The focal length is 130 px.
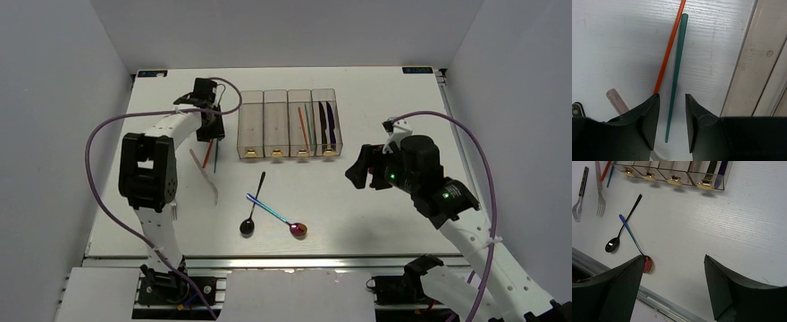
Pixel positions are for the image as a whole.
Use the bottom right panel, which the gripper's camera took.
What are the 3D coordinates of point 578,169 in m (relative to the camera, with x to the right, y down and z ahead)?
(-0.403, -0.297, 0.520)

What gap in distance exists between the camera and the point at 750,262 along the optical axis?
0.940 feet

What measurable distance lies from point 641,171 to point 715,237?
0.867 ft

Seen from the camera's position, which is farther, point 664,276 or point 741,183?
point 664,276

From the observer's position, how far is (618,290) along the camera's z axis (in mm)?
86

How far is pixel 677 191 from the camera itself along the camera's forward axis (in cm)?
36.1

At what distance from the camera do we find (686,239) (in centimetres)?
34.3

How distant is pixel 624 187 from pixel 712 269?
43.2 cm

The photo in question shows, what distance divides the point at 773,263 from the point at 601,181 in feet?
1.915

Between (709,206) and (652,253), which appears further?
(652,253)

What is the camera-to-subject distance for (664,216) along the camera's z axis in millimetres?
370

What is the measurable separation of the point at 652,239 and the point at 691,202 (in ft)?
0.490

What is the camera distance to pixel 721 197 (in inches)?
12.51

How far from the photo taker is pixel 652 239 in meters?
0.379

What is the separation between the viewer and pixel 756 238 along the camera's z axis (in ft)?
0.935

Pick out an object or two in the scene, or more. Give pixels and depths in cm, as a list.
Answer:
- iridescent-red spoon (634,240): 40.1 cm
- black spoon (613,244): 40.8 cm

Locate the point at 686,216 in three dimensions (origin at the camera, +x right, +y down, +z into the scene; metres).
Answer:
(0.019, -0.071, 0.347)

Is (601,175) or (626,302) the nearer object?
(626,302)
